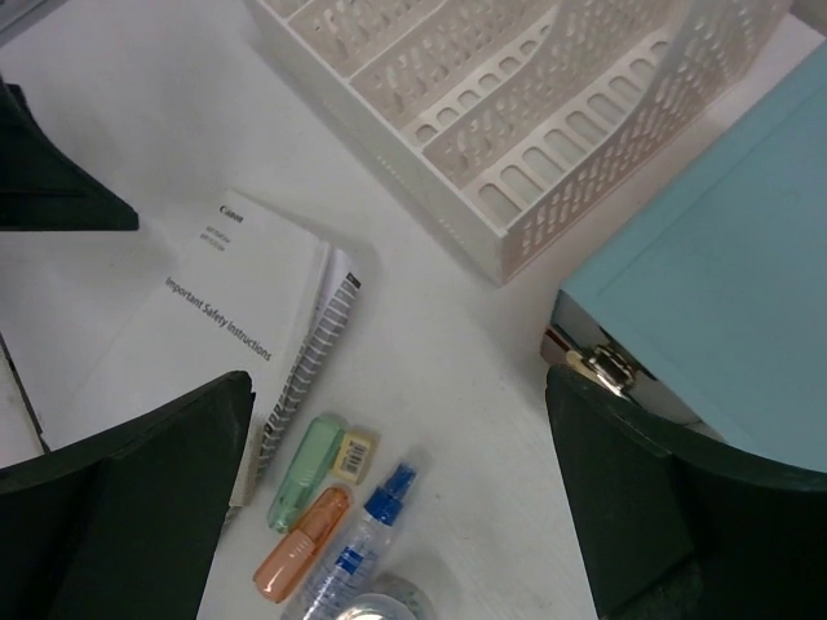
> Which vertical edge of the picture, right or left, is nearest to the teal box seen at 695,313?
right
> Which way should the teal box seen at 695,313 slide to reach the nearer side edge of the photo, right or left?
right
